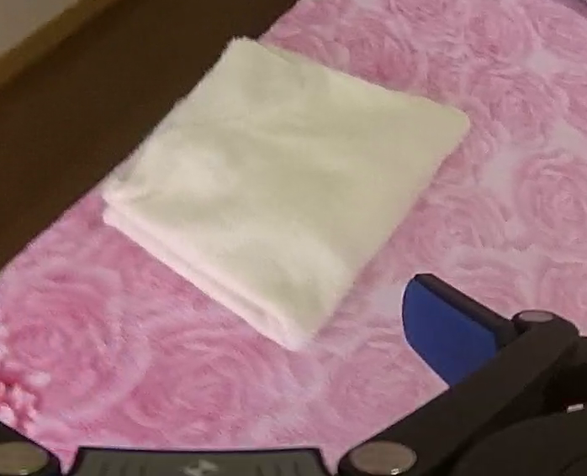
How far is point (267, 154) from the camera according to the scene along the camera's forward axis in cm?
53.5

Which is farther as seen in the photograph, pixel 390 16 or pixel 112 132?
pixel 112 132

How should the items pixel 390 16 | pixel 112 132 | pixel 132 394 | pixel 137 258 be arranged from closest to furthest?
1. pixel 132 394
2. pixel 137 258
3. pixel 390 16
4. pixel 112 132

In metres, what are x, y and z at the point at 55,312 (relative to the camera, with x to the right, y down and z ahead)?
(-0.195, 0.067, 0.490)

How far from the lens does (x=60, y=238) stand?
53.0 cm

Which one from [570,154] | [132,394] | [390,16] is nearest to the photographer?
[132,394]

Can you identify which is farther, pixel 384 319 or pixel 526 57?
pixel 526 57

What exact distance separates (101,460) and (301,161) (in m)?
0.485

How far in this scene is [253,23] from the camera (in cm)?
160.9

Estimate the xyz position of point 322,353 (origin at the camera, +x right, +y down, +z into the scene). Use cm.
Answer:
(2.5, 9.6, 50.7)

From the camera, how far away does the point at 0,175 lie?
1.250m

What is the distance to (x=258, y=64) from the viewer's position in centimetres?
59.3

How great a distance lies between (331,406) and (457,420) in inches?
16.61

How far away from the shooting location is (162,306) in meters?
0.508

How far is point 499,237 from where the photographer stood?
22.94 inches

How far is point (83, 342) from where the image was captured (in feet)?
1.574

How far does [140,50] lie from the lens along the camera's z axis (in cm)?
149.7

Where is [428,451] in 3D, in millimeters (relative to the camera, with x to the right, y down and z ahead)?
(16, 25, 70)

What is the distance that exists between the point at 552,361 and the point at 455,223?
513 millimetres

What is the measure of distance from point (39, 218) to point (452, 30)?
35.27 inches

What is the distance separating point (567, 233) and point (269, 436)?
1.166ft

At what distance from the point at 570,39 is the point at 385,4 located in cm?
27.1

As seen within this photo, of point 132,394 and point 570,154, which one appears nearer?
point 132,394
